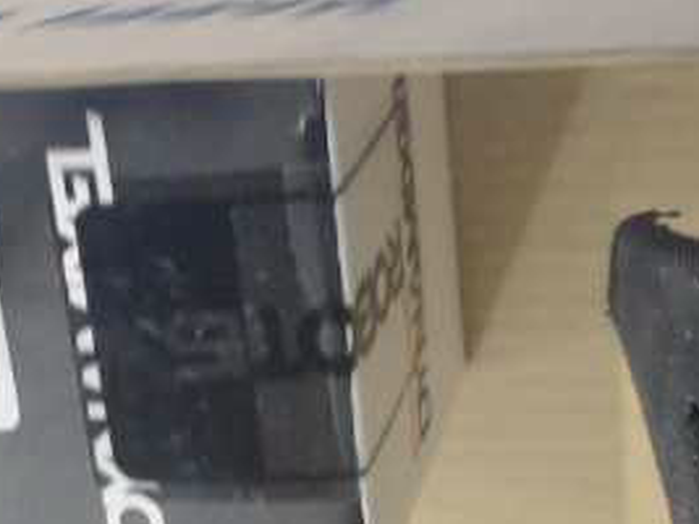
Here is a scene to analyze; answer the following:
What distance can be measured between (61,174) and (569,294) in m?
0.077

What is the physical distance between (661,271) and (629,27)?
26 millimetres

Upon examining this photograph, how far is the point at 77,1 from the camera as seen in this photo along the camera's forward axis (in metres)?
0.165

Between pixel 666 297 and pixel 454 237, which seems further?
pixel 454 237

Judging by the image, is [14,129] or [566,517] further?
[566,517]

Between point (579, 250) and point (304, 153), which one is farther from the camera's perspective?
point (579, 250)

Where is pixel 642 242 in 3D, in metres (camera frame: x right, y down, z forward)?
(0.027, -0.002, 0.157)

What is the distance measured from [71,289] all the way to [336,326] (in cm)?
2.5

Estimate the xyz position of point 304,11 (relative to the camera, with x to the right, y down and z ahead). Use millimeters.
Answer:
(-4, -22, 150)

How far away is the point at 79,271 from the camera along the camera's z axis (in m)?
0.157

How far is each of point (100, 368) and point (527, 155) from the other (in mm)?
65

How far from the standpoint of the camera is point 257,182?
0.491 ft

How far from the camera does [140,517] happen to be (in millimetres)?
167

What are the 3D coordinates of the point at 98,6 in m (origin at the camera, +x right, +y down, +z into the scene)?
(-0.024, -0.025, 0.162)

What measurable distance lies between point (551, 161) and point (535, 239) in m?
0.010

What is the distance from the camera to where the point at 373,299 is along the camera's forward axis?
161 mm

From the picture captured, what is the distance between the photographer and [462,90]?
0.657 ft

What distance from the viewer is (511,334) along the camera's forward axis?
8.36 inches

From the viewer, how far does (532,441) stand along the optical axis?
218 mm

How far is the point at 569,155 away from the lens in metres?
0.201

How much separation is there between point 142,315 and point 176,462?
0.016 meters

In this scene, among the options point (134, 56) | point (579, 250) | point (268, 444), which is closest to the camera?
point (134, 56)

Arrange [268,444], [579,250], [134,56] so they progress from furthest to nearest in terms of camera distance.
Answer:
[579,250], [268,444], [134,56]
